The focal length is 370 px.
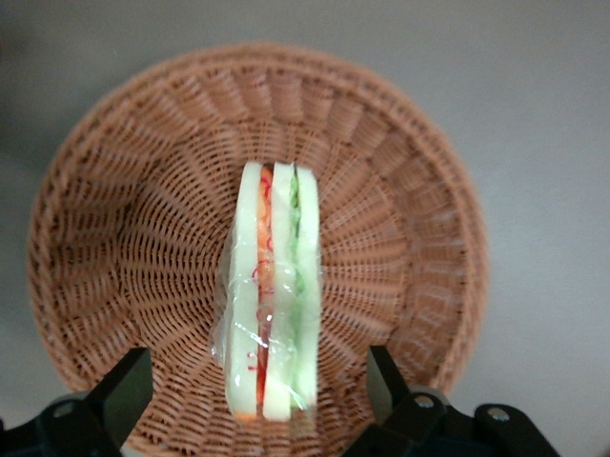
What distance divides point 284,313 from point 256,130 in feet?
0.440

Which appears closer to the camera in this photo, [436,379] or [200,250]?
[436,379]

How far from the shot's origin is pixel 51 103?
26.6 cm

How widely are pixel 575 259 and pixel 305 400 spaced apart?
25.2 cm

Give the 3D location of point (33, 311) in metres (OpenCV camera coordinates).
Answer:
(-0.173, 0.050, 0.233)

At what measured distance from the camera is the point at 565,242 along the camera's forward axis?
29.7 cm

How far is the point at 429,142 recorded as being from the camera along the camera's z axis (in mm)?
227

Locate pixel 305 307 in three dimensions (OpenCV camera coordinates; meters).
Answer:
(-0.001, 0.042, 0.206)

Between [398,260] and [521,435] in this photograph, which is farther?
[398,260]

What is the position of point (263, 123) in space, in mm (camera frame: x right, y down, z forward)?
(-31, -78, 262)

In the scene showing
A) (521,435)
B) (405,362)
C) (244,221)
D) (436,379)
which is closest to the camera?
(521,435)

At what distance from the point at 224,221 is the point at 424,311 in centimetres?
16.2

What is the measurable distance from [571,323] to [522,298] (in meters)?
0.049

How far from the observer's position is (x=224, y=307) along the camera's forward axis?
0.276 m

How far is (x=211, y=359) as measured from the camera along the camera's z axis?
28.7 cm

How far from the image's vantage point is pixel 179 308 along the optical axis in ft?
0.917

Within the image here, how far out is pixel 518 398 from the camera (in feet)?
1.044

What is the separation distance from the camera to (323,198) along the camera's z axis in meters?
0.269

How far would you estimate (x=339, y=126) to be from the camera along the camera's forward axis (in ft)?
0.826

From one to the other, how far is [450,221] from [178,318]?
20.9 cm

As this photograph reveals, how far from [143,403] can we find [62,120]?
0.747ft

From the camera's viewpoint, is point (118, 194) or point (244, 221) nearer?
point (244, 221)

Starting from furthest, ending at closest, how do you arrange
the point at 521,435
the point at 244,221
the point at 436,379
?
the point at 436,379
the point at 244,221
the point at 521,435
